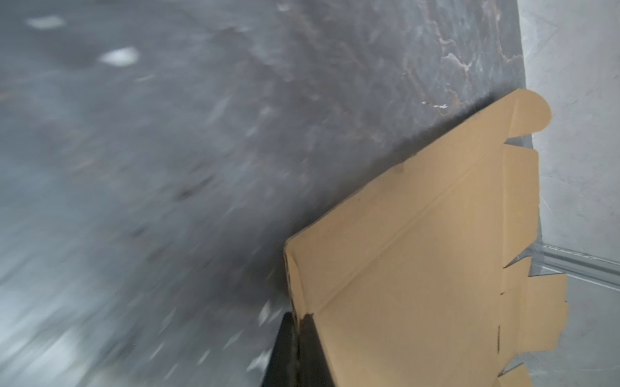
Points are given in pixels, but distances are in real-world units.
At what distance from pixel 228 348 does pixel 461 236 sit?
0.732 ft

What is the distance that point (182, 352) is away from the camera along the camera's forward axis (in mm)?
95

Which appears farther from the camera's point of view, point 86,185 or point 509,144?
point 509,144

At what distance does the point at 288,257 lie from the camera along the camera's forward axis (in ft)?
0.372

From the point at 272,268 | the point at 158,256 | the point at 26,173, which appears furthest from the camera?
the point at 272,268

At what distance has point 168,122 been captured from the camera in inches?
3.15

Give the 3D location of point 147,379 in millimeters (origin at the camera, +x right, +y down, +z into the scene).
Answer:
(-65, 70, 88)

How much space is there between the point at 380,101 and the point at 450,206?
123mm

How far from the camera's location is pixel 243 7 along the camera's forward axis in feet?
0.291

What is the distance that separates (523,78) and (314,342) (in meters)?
0.341

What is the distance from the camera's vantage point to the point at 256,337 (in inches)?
4.52

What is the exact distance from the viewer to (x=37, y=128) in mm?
62

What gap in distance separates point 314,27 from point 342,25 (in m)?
0.018

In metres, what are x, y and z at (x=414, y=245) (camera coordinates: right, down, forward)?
(0.079, 0.037, 0.180)

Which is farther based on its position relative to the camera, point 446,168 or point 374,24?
point 446,168

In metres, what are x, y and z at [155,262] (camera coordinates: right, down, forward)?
(-0.058, 0.024, 0.084)

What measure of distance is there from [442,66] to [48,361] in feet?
0.821

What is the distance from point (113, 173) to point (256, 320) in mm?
86

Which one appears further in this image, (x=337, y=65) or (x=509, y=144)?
(x=509, y=144)

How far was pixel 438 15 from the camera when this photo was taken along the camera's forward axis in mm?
160

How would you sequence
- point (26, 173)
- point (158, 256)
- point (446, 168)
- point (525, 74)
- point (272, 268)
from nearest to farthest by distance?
point (26, 173) < point (158, 256) < point (272, 268) < point (446, 168) < point (525, 74)

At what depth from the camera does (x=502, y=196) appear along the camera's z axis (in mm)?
282

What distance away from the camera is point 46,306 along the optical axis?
0.068 metres
